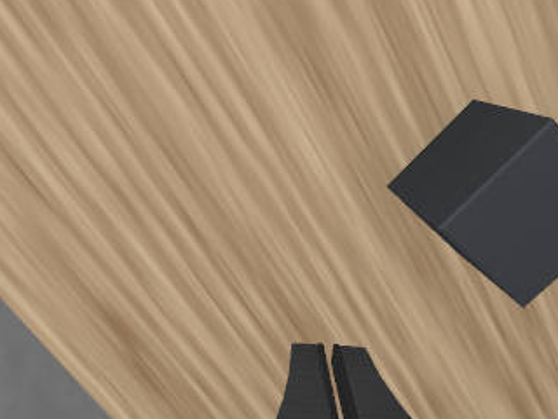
Input: Please report the distance between the fingertips and the block. Report lengths in centimeters. Leave out the unit.
Output: 7.7
